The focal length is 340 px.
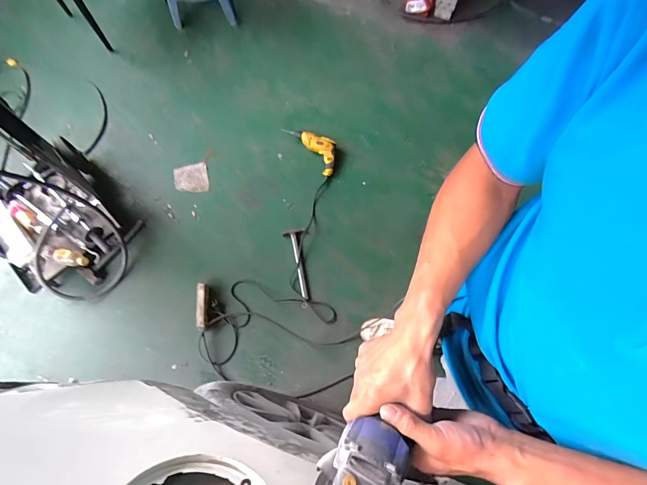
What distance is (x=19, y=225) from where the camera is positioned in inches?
60.03

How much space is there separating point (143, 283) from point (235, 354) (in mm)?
529

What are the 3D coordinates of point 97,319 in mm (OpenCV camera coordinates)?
(-936, 319, 1402)

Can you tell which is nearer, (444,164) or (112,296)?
(112,296)

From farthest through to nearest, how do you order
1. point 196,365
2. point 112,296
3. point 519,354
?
1. point 112,296
2. point 196,365
3. point 519,354

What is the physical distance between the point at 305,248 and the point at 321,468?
1121 millimetres

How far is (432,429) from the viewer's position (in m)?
0.352

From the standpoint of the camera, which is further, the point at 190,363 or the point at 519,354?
the point at 190,363

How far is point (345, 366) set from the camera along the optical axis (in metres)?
1.286

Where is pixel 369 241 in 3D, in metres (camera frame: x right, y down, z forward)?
(0.205, -0.007, 1.492)

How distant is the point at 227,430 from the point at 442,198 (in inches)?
18.55

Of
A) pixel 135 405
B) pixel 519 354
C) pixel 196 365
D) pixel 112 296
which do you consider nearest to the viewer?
pixel 519 354

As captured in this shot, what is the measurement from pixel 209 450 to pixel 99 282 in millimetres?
1289

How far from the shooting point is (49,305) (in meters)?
1.456

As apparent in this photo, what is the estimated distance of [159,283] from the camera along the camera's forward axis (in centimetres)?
149.2

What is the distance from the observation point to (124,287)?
1458 mm

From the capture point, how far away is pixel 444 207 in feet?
1.295

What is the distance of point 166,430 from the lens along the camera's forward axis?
50.1 centimetres

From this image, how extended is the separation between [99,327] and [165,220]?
21.23 inches

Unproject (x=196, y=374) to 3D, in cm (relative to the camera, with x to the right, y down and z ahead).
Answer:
(-49.3, 51.4, 131.8)

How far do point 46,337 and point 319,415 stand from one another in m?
1.181

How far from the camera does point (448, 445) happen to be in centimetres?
34.3

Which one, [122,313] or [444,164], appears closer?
[122,313]
